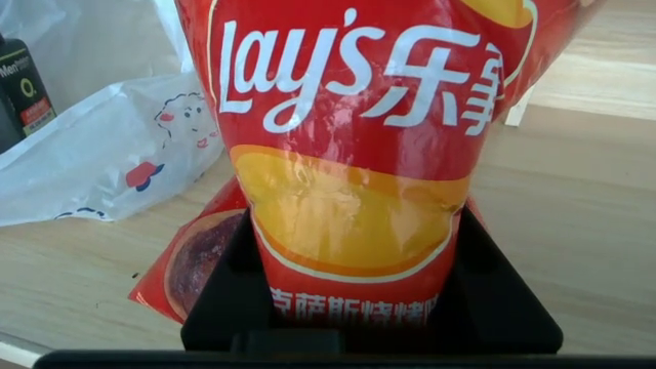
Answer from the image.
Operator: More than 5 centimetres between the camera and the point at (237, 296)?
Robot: Yep
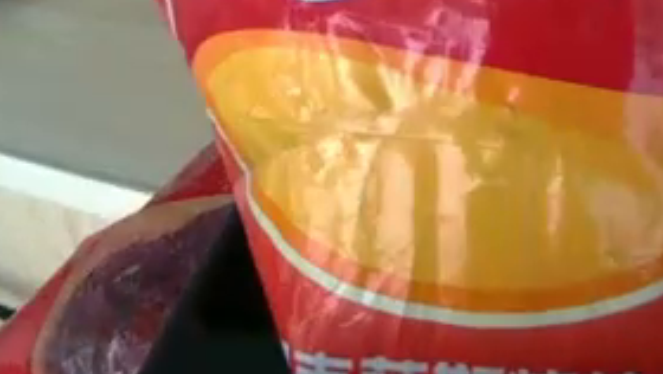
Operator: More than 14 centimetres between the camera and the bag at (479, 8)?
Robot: Nope
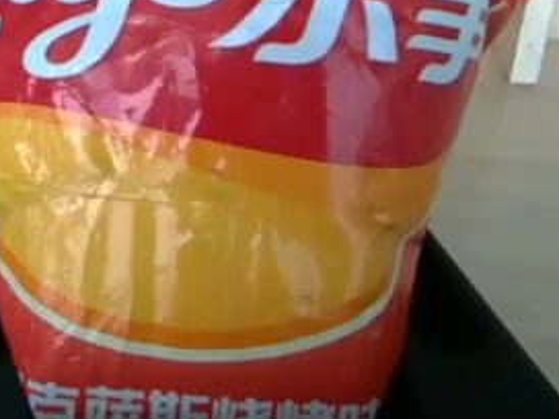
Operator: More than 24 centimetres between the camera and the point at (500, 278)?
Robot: Yep
